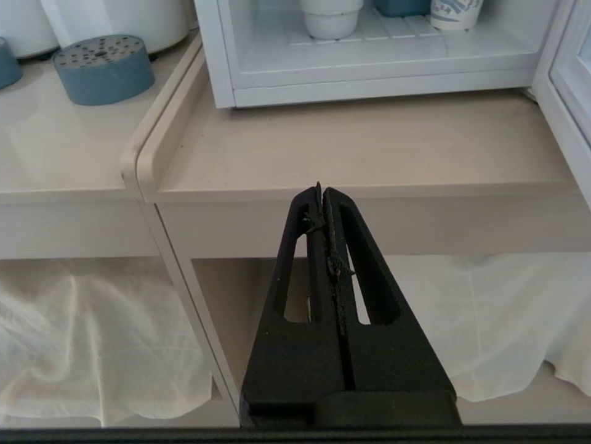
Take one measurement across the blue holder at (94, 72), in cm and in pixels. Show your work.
Actual span ≈ 11.0 cm
Opposite edges: (62, 82), (147, 57)
Span in pixels = √((147 − 62)² + (82 − 57)²) = 89 px
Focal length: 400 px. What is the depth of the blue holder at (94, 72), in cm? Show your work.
Distance from the camera = focal length × actual span / span in pixels = 400 × 11.0 / 89 = 49.4 cm
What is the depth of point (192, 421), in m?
0.741
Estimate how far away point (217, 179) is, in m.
0.379
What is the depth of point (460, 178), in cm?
35.4
